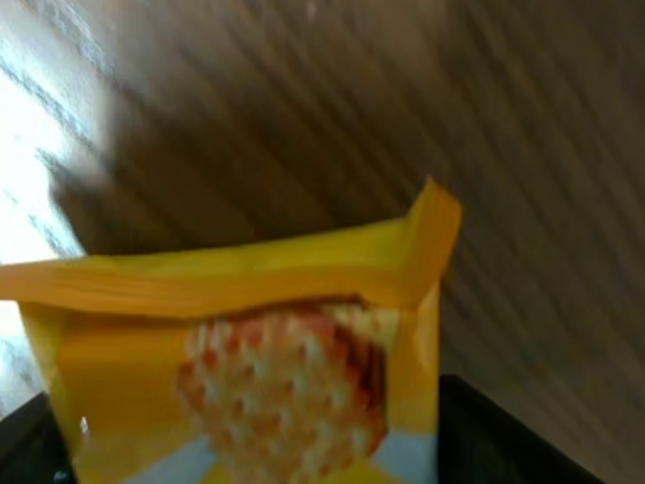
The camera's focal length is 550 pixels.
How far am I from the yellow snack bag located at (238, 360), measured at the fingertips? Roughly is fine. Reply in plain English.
I estimate 32 mm.
